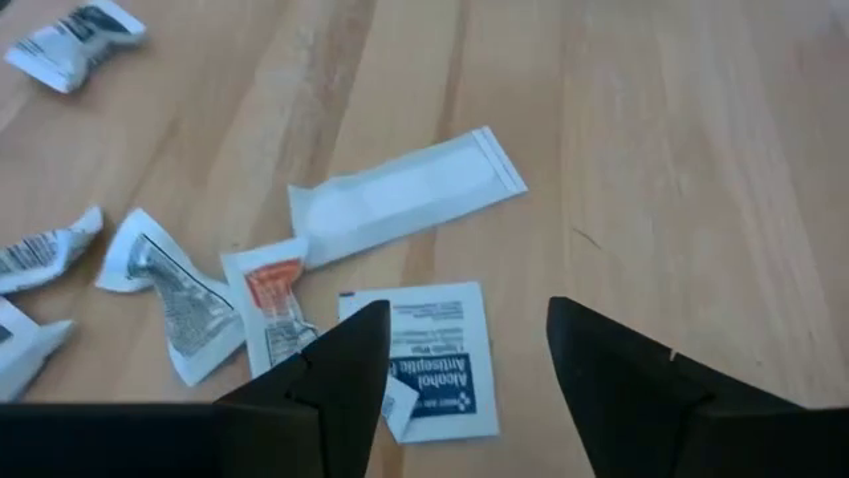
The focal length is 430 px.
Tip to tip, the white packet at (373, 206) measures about 8.9 cm.
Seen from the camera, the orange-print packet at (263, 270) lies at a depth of 15.0 cm.
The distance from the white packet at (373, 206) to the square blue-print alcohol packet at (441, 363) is 6.4 cm.
